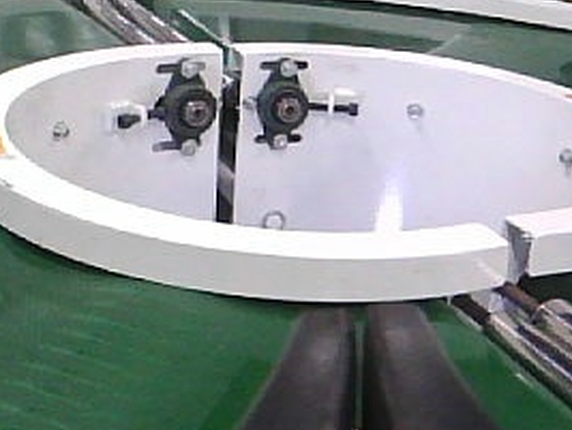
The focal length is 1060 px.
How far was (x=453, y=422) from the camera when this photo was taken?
93mm

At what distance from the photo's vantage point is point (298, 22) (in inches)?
60.60

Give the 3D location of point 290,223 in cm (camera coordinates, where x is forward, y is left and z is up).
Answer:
(125.8, -0.6, -1.0)

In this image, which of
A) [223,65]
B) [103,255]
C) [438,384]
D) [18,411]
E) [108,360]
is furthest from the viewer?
[223,65]

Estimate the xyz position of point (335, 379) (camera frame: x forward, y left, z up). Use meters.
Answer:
(0.102, -0.005, -0.016)

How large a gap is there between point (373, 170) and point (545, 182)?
209 millimetres

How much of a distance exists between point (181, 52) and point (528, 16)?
75.1 cm

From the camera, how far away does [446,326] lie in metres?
0.69

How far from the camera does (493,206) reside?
1170 millimetres

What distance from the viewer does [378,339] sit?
0.11 metres

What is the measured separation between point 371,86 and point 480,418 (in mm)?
1125

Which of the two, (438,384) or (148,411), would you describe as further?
(148,411)

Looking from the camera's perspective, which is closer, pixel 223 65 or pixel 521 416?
pixel 521 416

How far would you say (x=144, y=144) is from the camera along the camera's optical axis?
44.35 inches

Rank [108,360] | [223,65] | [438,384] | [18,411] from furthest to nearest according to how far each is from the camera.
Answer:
[223,65]
[108,360]
[18,411]
[438,384]

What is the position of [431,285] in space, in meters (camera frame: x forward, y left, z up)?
(0.702, -0.097, -0.047)

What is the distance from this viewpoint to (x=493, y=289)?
0.73 meters

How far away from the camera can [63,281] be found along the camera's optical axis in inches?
27.59

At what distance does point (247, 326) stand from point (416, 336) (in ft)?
1.82

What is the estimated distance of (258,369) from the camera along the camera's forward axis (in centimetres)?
61.7

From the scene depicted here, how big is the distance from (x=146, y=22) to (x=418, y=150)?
437mm

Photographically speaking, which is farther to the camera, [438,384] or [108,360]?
[108,360]

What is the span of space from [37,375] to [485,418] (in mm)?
528
